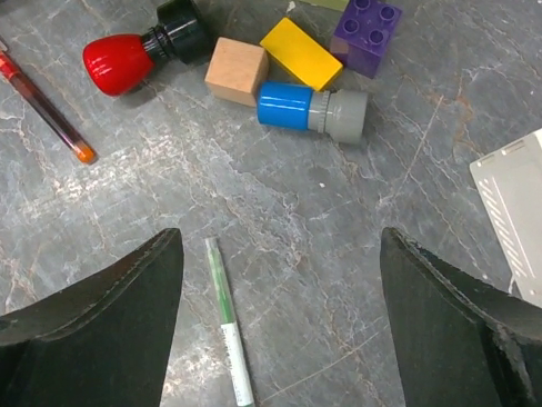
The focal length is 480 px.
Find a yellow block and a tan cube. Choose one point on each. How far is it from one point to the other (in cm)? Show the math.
Yellow block: at (297, 51), depth ≈ 30.5 cm
Tan cube: at (238, 70), depth ≈ 28.7 cm
Offset across the image ≈ 3.9 cm
Depth offset = 30.5 - 28.7 = 1.8 cm
Distance = sqrt(offset across the image^2 + depth offset^2) = sqrt(3.9^2 + 1.8^2) = 4.3 cm
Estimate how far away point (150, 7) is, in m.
0.327
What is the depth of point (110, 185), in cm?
31.1
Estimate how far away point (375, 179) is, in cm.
30.5
